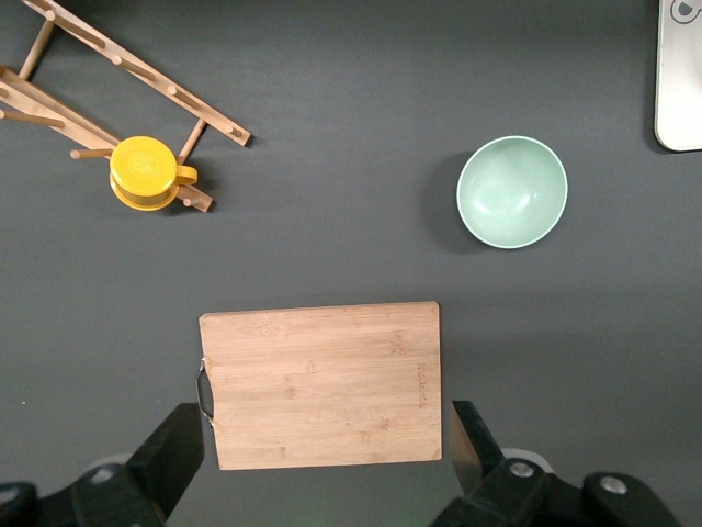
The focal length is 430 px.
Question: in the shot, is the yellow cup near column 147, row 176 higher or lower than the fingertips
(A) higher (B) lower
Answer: A

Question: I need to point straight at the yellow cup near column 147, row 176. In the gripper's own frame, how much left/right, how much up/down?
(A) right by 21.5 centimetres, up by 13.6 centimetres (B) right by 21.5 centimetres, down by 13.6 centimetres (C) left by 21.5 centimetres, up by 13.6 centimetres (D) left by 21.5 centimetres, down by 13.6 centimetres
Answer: C

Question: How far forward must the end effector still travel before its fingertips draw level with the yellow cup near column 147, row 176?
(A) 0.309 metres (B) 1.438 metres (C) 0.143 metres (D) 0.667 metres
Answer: A

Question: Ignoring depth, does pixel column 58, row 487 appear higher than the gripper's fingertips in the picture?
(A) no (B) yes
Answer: A

